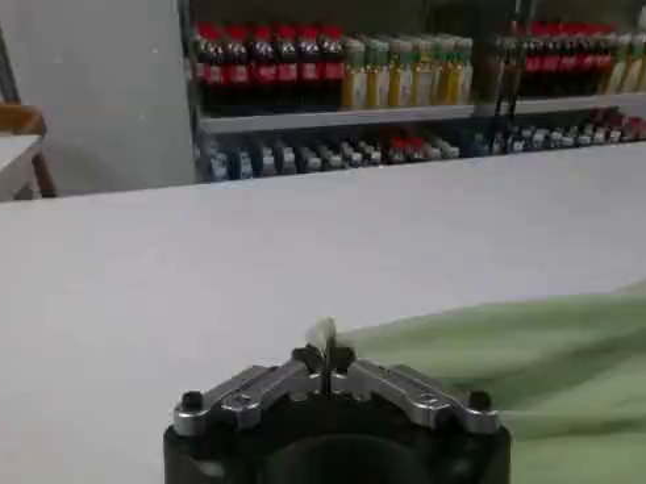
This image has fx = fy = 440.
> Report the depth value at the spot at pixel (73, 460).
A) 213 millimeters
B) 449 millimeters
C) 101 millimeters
A
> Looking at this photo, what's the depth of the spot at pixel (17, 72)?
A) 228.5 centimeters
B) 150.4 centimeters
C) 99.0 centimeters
B
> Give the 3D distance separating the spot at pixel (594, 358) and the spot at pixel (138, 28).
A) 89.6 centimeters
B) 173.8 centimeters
B
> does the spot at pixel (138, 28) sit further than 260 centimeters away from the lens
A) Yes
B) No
B
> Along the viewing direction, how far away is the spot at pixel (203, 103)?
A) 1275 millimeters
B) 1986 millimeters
A
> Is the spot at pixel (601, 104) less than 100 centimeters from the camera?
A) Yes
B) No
B
